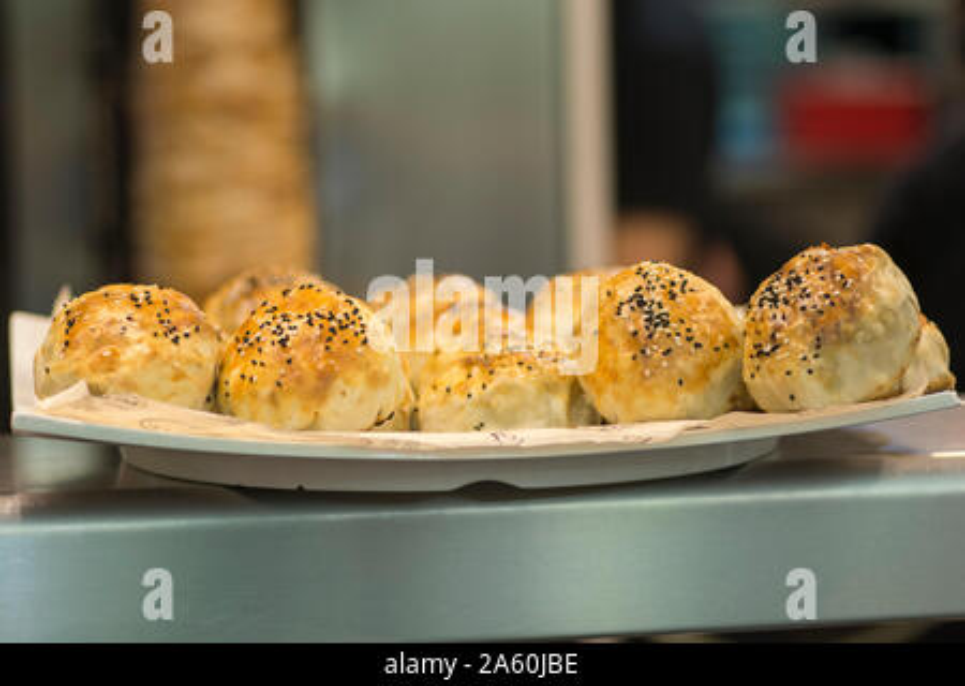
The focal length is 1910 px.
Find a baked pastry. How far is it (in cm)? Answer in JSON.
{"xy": [314, 365], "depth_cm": 84.6}
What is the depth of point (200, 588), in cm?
79.8
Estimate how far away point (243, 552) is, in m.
0.802
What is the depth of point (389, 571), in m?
0.805
